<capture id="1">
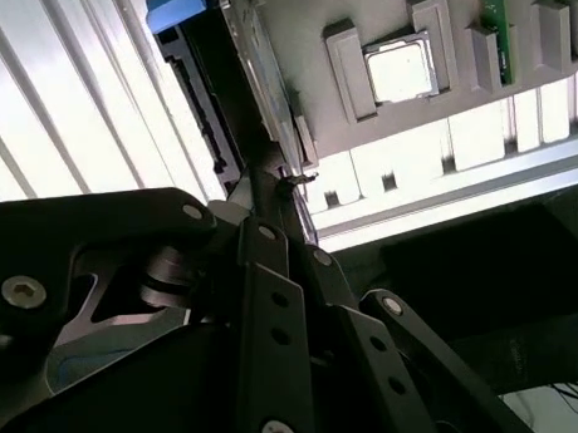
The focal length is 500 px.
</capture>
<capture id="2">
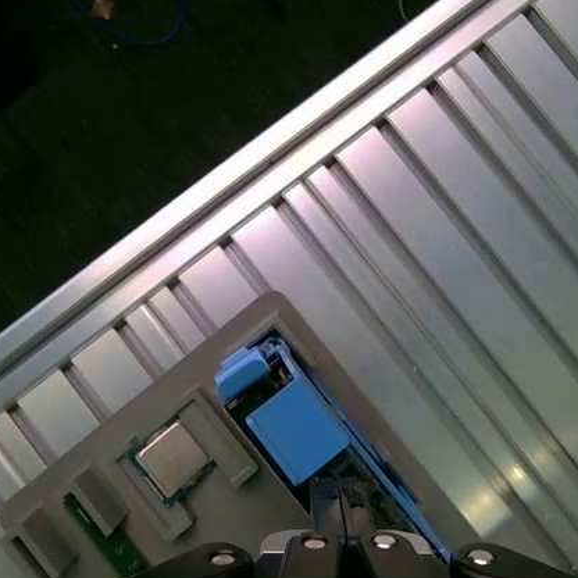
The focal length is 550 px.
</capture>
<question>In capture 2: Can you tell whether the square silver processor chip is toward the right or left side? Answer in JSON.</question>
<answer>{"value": "left"}</answer>
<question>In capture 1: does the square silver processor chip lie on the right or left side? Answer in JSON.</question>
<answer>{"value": "right"}</answer>
